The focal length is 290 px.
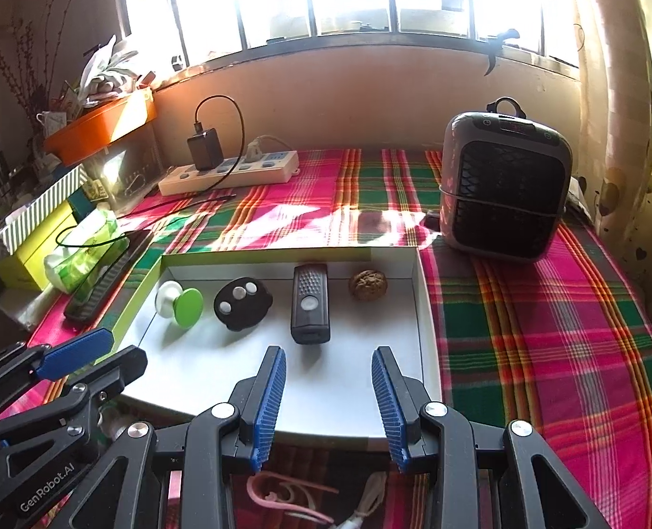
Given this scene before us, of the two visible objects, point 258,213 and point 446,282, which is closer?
point 446,282

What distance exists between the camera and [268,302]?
0.755ft

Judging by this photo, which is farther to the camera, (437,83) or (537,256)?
(437,83)

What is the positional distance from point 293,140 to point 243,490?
1.808 ft

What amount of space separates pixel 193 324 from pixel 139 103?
503 mm

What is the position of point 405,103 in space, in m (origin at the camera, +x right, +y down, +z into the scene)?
(0.139, -0.287, 0.447)

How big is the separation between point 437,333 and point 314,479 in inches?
5.30

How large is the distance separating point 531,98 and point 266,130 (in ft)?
1.68

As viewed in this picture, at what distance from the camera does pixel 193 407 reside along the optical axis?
0.573ft

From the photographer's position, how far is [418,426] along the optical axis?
0.07 m

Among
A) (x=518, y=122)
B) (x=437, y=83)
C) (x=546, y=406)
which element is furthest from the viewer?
(x=437, y=83)

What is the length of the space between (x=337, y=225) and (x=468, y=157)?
160 millimetres

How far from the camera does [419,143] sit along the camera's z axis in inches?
19.17

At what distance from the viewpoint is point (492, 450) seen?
0.193 feet

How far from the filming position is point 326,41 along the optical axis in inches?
15.89

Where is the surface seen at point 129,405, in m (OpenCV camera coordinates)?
(-0.144, 0.100, 0.160)

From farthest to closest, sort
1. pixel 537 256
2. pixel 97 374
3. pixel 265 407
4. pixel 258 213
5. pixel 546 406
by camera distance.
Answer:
pixel 258 213
pixel 537 256
pixel 546 406
pixel 97 374
pixel 265 407

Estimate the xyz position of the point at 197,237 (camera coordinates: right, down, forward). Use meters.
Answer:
(-0.160, -0.036, 0.340)

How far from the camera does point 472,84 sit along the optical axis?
38.9 cm

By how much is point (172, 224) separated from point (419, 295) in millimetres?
348

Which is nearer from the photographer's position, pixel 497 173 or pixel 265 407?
pixel 265 407

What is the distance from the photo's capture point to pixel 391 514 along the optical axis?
0.11 metres

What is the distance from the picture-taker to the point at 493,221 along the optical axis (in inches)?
8.67
